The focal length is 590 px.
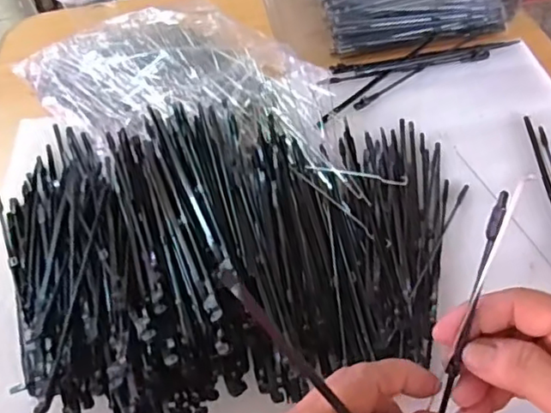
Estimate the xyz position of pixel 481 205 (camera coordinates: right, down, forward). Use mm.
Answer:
(165, -2, 455)

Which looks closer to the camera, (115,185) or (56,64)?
(115,185)

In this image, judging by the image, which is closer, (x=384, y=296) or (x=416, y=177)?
(x=384, y=296)

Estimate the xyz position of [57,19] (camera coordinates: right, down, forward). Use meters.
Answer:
(-0.244, -0.214, 0.683)

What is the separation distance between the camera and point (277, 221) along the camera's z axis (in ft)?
1.41

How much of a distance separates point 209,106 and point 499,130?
0.26 metres

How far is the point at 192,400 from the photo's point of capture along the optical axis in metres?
0.36

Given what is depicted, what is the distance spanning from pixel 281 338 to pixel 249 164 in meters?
0.15

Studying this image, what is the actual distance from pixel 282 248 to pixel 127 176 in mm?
142

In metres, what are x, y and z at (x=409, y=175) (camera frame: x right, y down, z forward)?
(0.113, -0.027, 0.479)

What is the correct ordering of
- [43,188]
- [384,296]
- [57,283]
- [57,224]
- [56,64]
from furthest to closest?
[56,64] → [43,188] → [57,224] → [57,283] → [384,296]

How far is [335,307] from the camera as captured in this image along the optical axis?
0.40 m

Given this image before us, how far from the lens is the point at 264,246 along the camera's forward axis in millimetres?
415

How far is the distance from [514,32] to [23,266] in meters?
0.52

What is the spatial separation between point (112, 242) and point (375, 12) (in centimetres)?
33.6

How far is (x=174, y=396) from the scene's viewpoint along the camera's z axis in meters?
0.36

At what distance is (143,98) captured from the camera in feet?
1.77

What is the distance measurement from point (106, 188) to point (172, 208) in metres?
0.08

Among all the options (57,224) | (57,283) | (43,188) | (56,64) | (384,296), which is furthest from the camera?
(56,64)

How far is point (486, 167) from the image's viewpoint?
48.2 centimetres

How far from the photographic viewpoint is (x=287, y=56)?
0.54 m

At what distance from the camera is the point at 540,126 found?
498mm
